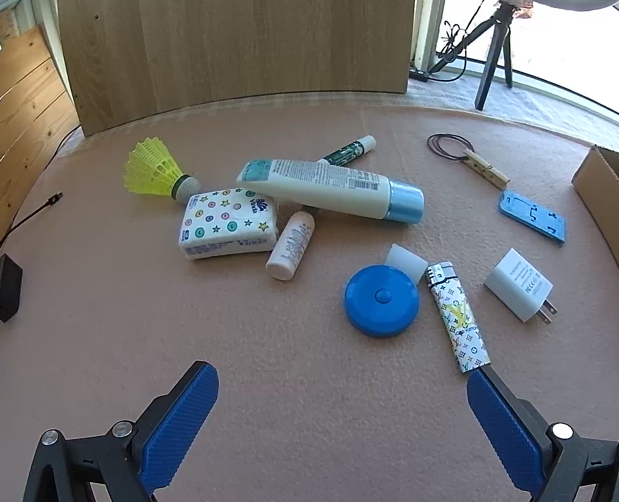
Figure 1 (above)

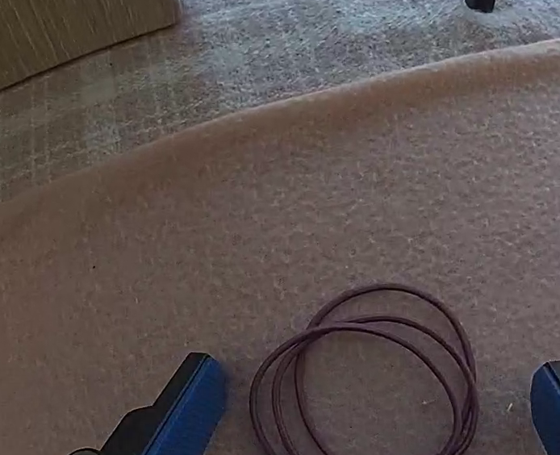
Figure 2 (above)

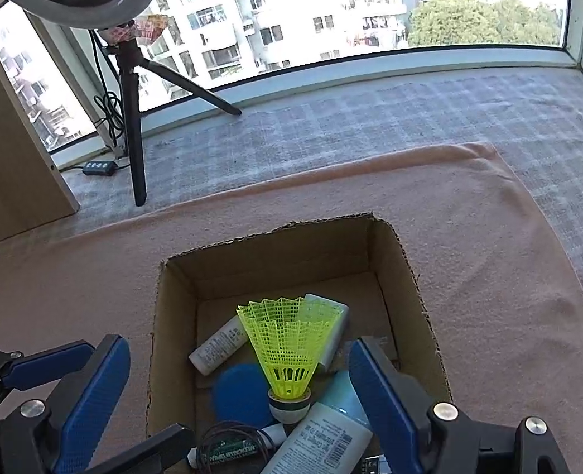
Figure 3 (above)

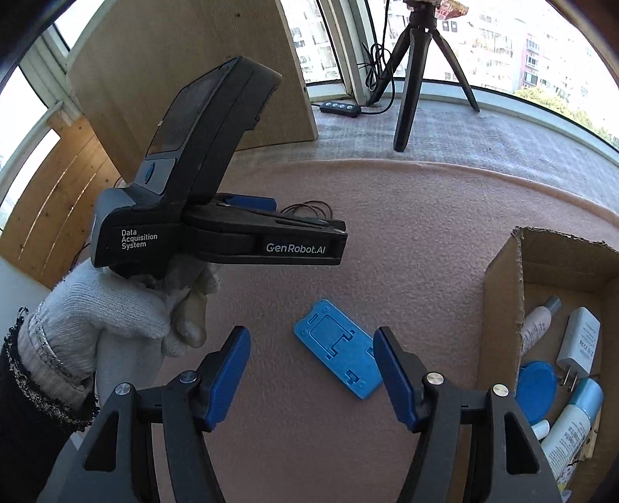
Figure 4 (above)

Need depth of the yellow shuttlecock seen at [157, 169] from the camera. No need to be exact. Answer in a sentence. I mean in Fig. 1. From the lens, the yellow shuttlecock seen at [157, 169] is about 10 inches away.
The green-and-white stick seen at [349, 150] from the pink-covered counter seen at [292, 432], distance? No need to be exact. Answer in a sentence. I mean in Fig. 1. Going straight from the green-and-white stick seen at [349, 150] to the pink-covered counter seen at [292, 432] covers 10 inches.
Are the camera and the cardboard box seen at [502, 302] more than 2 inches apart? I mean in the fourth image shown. yes
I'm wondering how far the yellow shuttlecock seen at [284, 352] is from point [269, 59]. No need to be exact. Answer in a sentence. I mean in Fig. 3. The segment joining point [269, 59] and the yellow shuttlecock seen at [284, 352] has a length of 17 inches.
